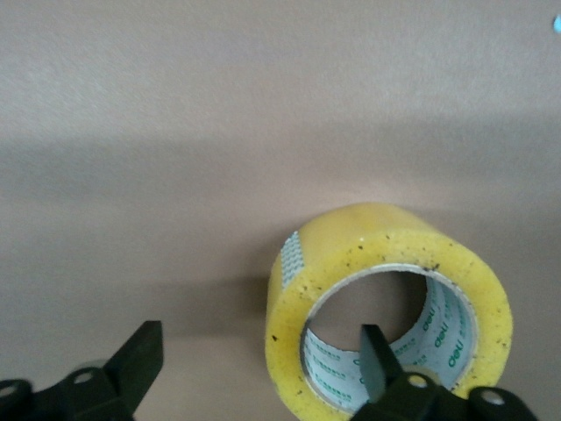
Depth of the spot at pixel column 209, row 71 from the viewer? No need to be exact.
Depth: 6 inches.
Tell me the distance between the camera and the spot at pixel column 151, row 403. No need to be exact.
The camera is 8 inches from the spot at pixel column 151, row 403.
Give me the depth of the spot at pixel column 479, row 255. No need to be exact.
It's about 7 inches away.
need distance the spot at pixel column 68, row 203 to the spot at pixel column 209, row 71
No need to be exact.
My estimate is 4 inches.
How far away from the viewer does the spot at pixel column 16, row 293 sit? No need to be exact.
Around 7 inches.
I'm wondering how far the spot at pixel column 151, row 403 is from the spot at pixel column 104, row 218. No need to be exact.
It's about 5 inches.
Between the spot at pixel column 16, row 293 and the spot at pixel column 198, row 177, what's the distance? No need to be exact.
roughly 5 inches
